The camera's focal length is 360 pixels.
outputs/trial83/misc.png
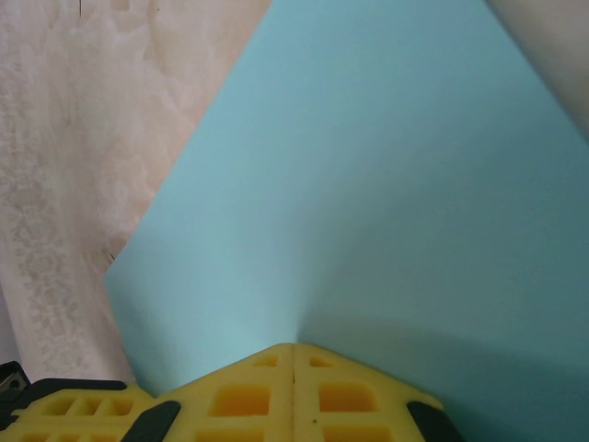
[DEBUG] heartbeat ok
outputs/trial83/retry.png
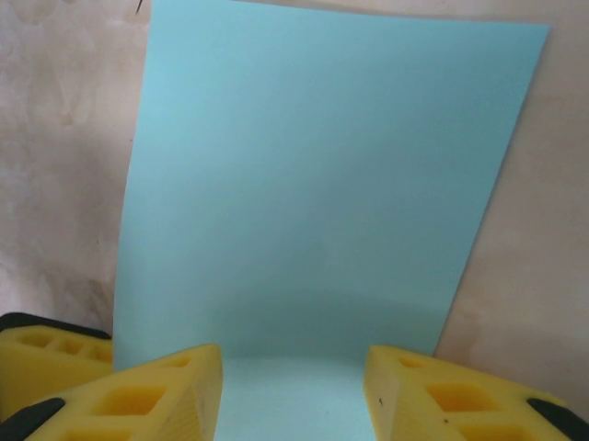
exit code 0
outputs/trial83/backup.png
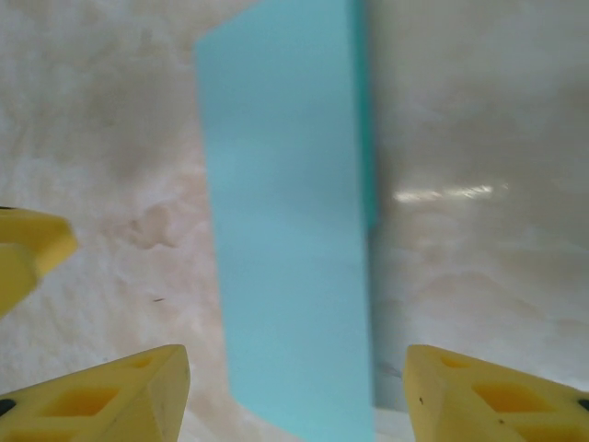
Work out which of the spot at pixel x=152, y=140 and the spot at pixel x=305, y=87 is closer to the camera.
Comparing how far the spot at pixel x=152, y=140 and the spot at pixel x=305, y=87 are from the camera, the nearer is the spot at pixel x=305, y=87.
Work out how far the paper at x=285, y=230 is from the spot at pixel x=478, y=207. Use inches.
The real-world distance between the paper at x=285, y=230 and the spot at pixel x=478, y=207 is approximately 3.3 inches.
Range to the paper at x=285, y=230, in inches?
The distance from the camera to the paper at x=285, y=230 is 6.8 inches.
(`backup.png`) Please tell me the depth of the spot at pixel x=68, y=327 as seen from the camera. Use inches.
The range from the camera to the spot at pixel x=68, y=327 is 11.9 inches.
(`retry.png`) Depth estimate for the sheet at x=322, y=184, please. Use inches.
The sheet at x=322, y=184 has a depth from the camera of 3.6 inches.
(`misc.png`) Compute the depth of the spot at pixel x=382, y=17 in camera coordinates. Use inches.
Measured from the camera, the spot at pixel x=382, y=17 is 2.4 inches away.
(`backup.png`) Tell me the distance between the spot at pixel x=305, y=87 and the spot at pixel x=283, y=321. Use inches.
Taking depth into account, the spot at pixel x=305, y=87 and the spot at pixel x=283, y=321 are 4.3 inches apart.
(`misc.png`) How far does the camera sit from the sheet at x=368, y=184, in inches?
The camera sees the sheet at x=368, y=184 at a depth of 2.7 inches.
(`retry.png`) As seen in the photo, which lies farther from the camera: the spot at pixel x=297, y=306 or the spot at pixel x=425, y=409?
Comparing the spot at pixel x=425, y=409 and the spot at pixel x=297, y=306, the more distant object is the spot at pixel x=297, y=306.
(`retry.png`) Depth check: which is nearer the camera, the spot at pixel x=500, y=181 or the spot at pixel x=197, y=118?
Depth-wise, of the spot at pixel x=500, y=181 and the spot at pixel x=197, y=118, the nearer is the spot at pixel x=500, y=181.
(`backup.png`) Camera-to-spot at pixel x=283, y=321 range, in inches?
The scene depth at the spot at pixel x=283, y=321 is 7.1 inches.
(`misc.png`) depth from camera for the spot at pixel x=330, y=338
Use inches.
The picture puts the spot at pixel x=330, y=338 at a depth of 3.3 inches.
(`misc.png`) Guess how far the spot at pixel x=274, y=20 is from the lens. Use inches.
The spot at pixel x=274, y=20 has a depth from the camera of 3.1 inches.
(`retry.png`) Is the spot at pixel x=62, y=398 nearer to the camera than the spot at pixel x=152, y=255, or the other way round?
Of the spot at pixel x=152, y=255 and the spot at pixel x=62, y=398, the lower depth value goes to the spot at pixel x=62, y=398.
